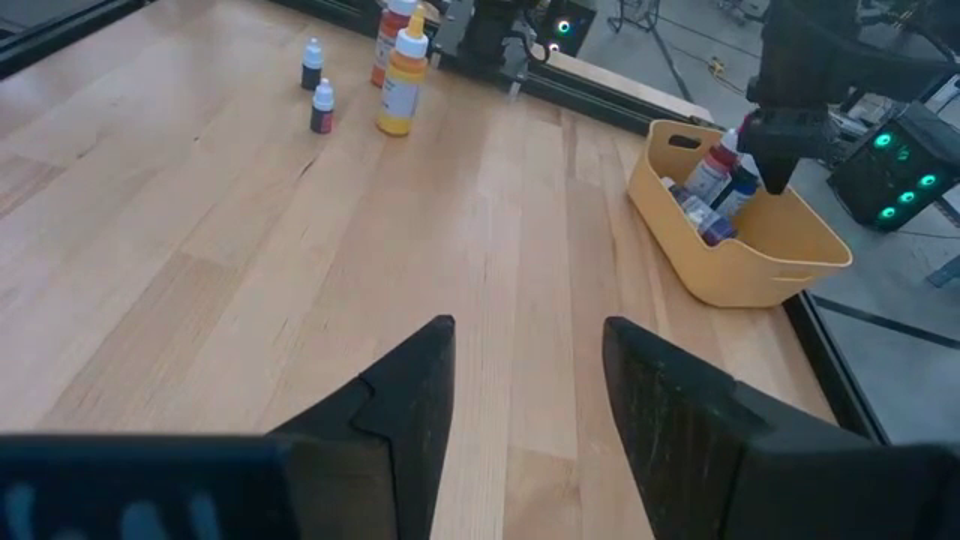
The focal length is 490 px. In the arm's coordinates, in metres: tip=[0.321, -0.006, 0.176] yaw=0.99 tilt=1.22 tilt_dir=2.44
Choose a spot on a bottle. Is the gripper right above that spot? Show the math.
Bottle: at (408, 57)
Spot straight below the gripper: below the picture
Gap right in the picture ≈ -0.049 m
Gap up in the picture ≈ 0.361 m
Picture right, in the arm's axes = (cos(yaw), sin(yaw)) = (cos(0.99), sin(0.99)) = (0.549, 0.836)
Picture up, in the arm's axes = (-sin(yaw), cos(yaw)) = (-0.836, 0.549)
Move = gap right × picture right + gap up × picture up = -0.049 × (0.549, 0.836) + 0.361 × (-0.836, 0.549) = (-0.329, 0.157) m
Goal = tip + move = (0.321, -0.006) + (-0.329, 0.157) = (-0.008, 0.151) m
Length of the move = √((-0.329)² + 0.157²) = 0.365 m
Lined up (within 0.02 m)? 0.365 ≥ 0.02, so no
